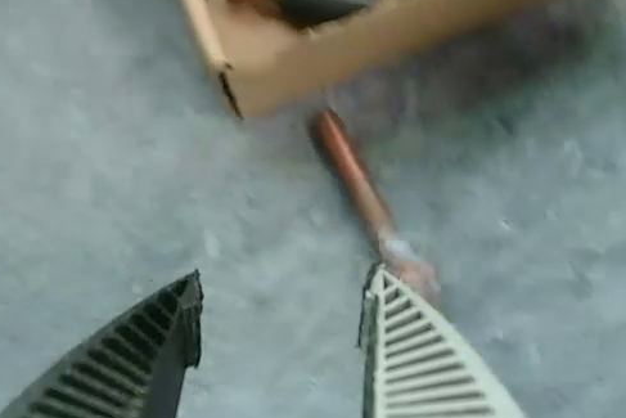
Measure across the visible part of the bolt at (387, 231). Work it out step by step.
Physical size ≈ 7.6 cm
Opposite edges: (316, 118), (431, 301)
Apparent size = √((431 − 316)² + (301 − 118)²) = 216 px
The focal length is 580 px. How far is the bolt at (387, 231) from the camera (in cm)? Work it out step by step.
Depth = focal length × physical size ÷ apparent size = 580 × 7.6 ÷ 216 = 20.4 cm
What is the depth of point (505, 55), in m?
0.21
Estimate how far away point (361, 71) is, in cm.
21.5
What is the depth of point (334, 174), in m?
0.21
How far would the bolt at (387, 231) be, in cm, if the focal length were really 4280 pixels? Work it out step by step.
Depth = focal length × physical size ÷ apparent size = 4280 × 7.6 ÷ 216 = 150.6 cm
